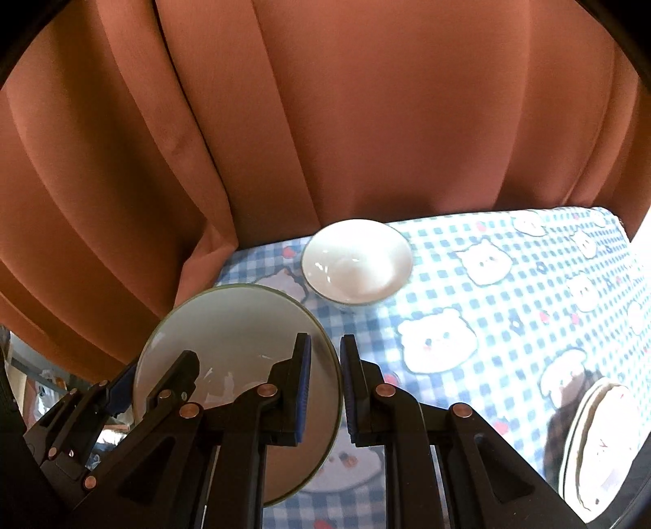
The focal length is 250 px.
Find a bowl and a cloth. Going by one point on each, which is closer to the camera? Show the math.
Bowl: at (358, 261), depth ≈ 32.4 cm
Cloth: at (478, 316), depth ≈ 28.3 cm
Compare the depths: 28.3 < 32.4
Closer: cloth
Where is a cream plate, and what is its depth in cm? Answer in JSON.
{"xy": [240, 329], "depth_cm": 14.8}
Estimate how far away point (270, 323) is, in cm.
14.3
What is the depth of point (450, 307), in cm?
29.8
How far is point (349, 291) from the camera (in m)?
0.313
